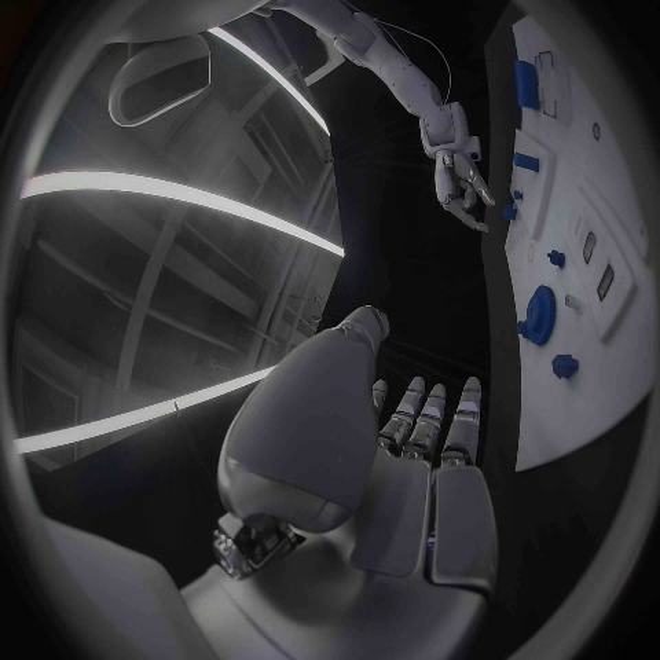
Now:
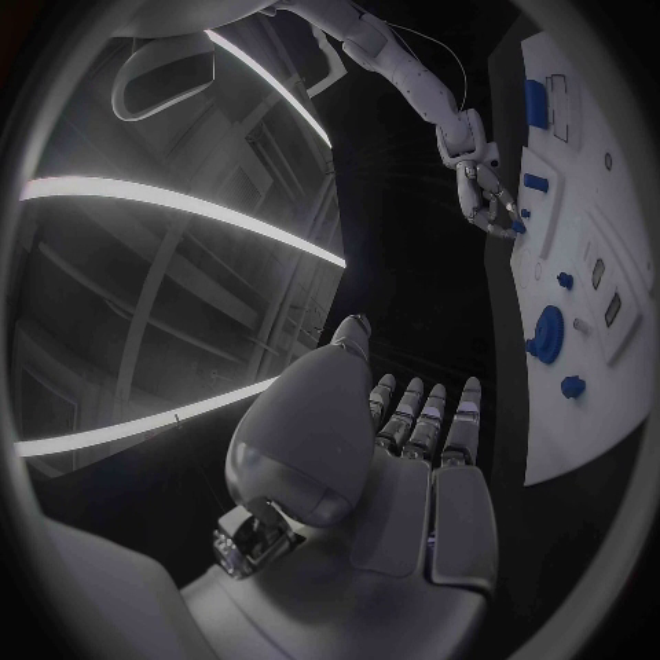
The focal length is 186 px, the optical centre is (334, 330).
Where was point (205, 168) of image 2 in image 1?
[203, 158]
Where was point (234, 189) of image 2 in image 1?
[232, 178]
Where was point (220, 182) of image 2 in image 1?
[218, 172]
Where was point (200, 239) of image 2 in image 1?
[198, 230]
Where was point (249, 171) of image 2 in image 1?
[247, 160]
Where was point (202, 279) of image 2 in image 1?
[201, 269]
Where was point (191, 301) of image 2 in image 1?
[190, 292]
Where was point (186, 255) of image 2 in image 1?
[184, 245]
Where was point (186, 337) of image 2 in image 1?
[185, 327]
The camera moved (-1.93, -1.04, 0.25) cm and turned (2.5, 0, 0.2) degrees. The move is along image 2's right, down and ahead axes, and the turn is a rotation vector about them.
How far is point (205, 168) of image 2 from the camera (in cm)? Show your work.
Match in image 1: (203, 158)
Lens distortion: too large to triangulate
Estimated depth ≈ 166.7 cm
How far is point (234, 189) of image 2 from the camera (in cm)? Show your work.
Match in image 1: (232, 178)
Lens distortion: too large to triangulate
Estimated depth ≈ 201.6 cm
